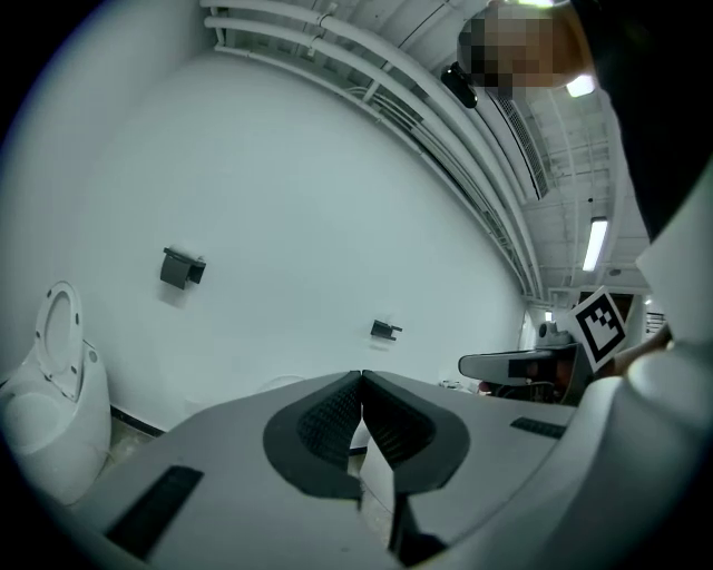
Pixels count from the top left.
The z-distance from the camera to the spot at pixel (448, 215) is 138.6 cm.
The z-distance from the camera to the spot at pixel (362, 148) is 94.2 cm.
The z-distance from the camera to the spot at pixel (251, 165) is 65.0 cm.
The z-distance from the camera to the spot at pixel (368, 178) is 97.3 cm.
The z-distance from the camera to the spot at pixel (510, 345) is 266.7 cm.
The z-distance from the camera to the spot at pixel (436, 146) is 109.0 cm.
